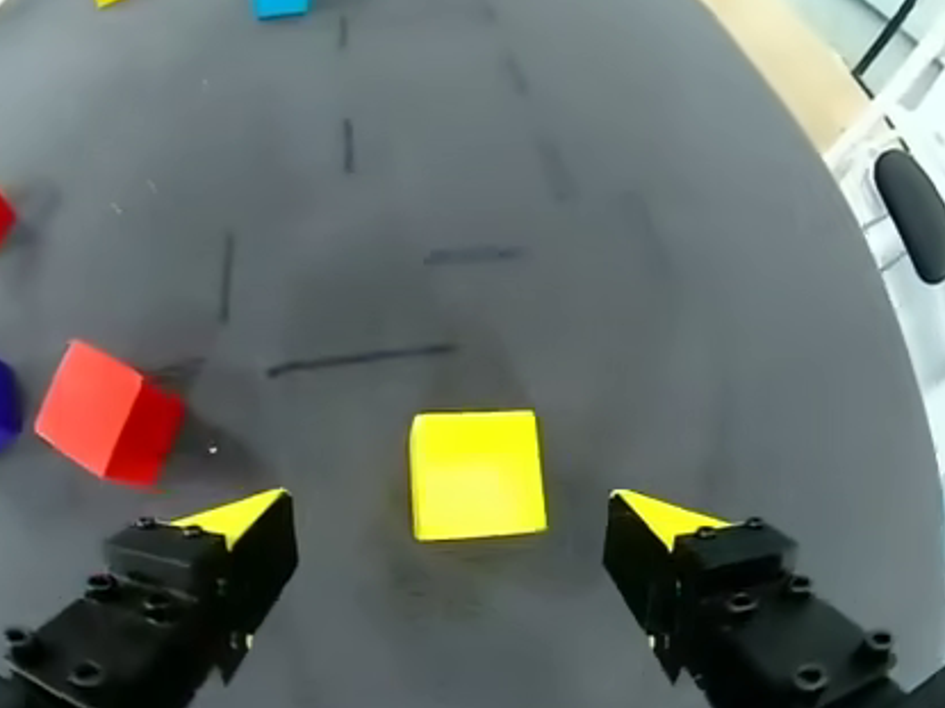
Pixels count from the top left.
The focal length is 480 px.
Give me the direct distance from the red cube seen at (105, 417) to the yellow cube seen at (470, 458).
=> 96 millimetres.
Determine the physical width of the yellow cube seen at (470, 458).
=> 32 millimetres.
